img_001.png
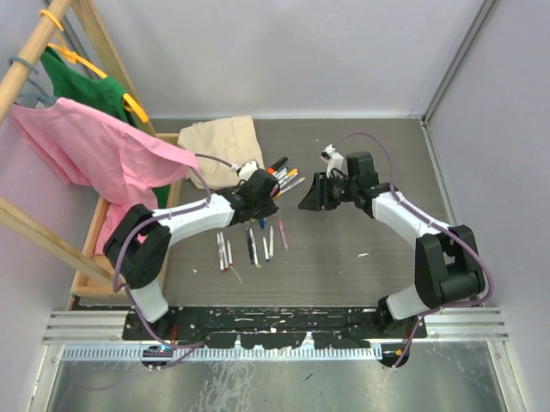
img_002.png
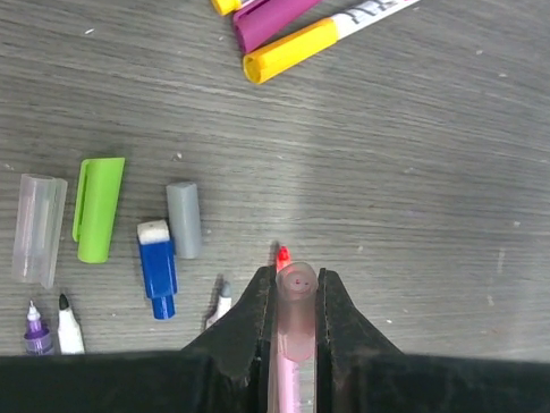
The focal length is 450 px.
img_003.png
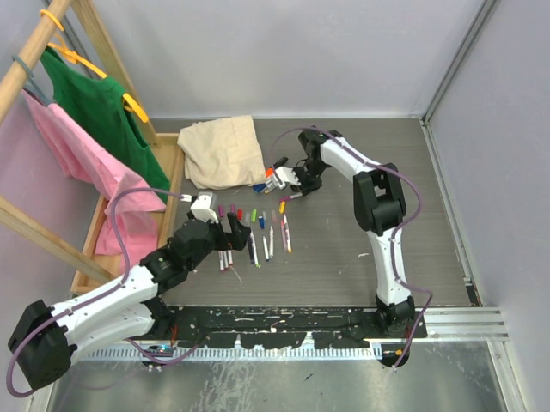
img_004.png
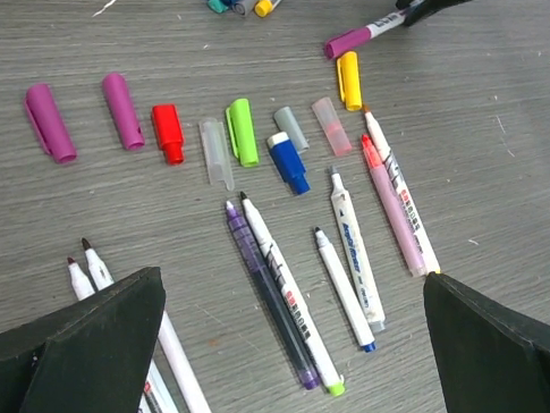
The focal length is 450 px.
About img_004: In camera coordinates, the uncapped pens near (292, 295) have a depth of 26.0 centimeters.
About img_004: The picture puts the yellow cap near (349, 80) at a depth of 31.7 centimeters.
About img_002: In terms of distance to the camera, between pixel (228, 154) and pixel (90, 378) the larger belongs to pixel (228, 154).
